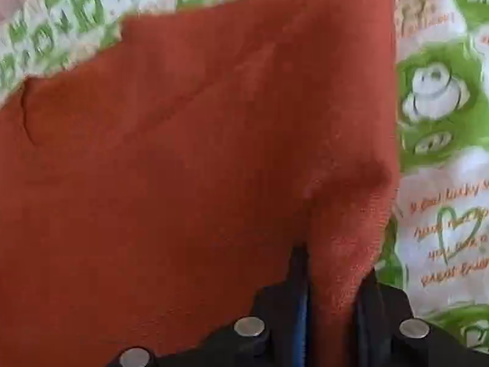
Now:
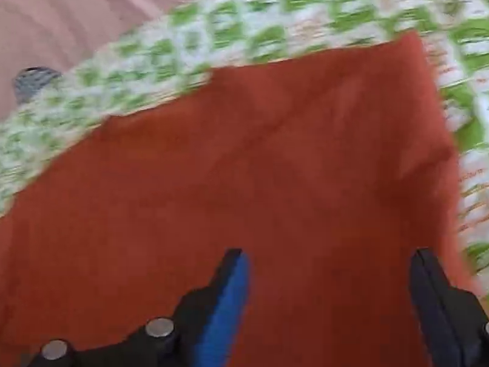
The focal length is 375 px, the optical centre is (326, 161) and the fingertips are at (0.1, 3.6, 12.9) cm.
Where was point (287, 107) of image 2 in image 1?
[207, 70]
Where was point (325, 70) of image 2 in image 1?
[259, 18]
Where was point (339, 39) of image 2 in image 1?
out of view
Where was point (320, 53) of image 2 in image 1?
out of view
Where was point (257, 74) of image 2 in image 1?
[180, 24]
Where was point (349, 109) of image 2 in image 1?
[281, 76]
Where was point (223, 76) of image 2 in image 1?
[141, 26]
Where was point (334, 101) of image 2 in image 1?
[264, 62]
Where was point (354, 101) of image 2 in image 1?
[289, 64]
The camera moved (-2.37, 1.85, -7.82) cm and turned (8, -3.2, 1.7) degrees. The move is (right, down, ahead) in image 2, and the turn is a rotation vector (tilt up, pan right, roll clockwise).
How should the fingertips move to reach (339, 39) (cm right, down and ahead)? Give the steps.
In image 1: out of view, so can't triangulate
Depth by eye ≈ 29.2 cm
Right of the camera ≈ 1.0 cm
Down from the camera ≈ -9.9 cm
Offset = (right, down, depth) - fingertips = (1.0, -9.9, 29.2) - (0.1, 3.6, 12.9) = (0.9, -13.5, 16.3) cm
If I closed now, would that point be between the fingertips? no
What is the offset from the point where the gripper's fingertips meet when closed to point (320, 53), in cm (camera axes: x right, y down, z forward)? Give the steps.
In image 1: out of view, so can't triangulate
Depth by eye ≈ 26.3 cm
Right of the camera ≈ -0.5 cm
Down from the camera ≈ -7.8 cm
Offset = (right, down, depth) - fingertips = (-0.5, -7.8, 26.3) - (0.1, 3.6, 12.9) = (-0.6, -11.4, 13.4) cm
If I closed now, would that point be between the fingertips? no
